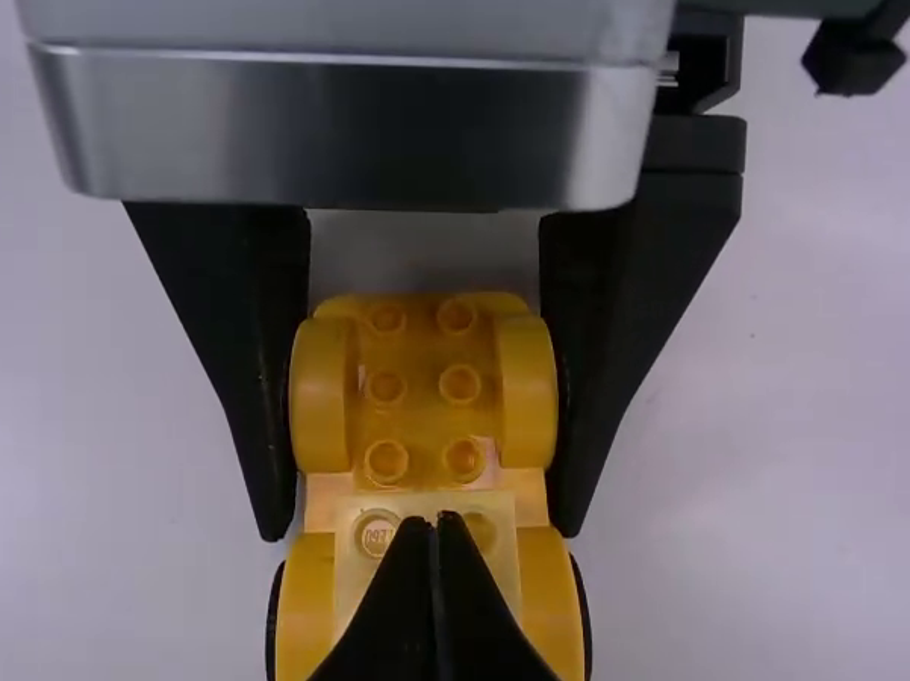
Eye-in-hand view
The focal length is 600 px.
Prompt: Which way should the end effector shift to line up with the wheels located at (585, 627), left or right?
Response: right

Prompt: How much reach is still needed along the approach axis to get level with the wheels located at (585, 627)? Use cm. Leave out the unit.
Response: 0.7

